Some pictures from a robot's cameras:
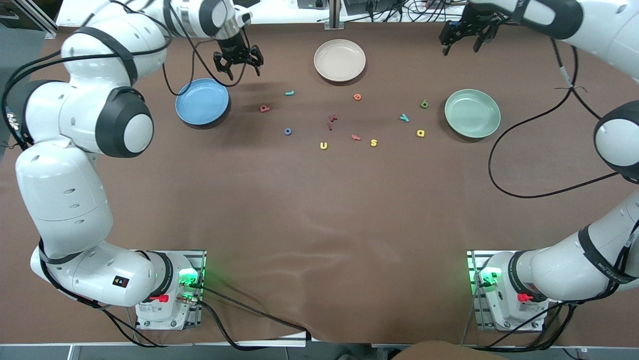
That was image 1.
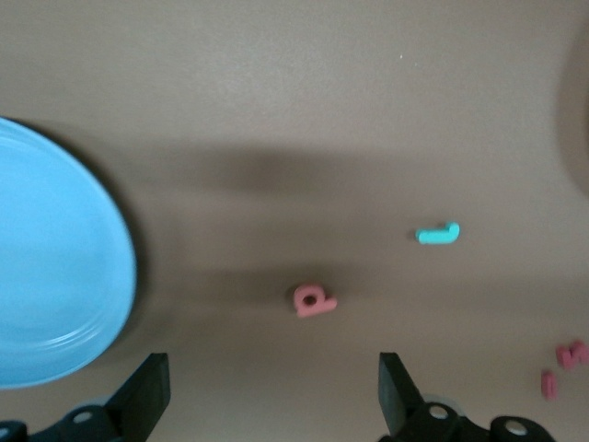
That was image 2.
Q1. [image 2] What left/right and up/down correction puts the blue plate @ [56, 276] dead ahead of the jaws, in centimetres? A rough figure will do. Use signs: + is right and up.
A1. -17, 2

